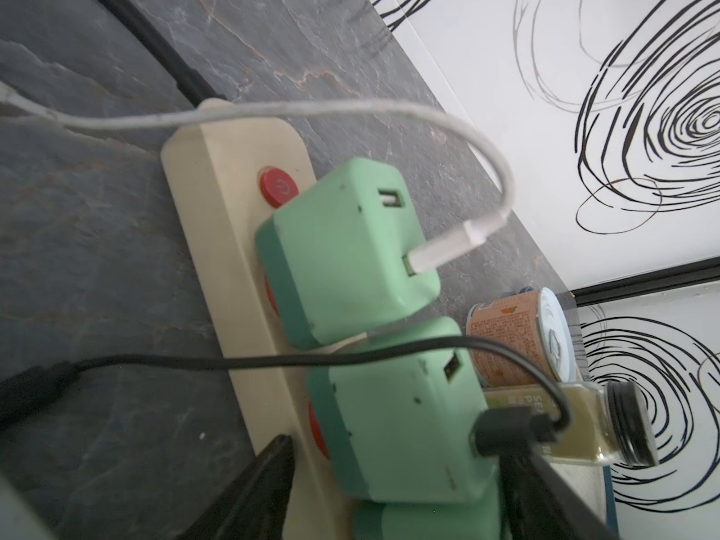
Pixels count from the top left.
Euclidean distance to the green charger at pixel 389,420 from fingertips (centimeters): 2.5
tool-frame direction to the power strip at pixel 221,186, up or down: up
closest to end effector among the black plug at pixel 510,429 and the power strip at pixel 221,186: black plug
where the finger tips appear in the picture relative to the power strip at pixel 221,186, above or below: below
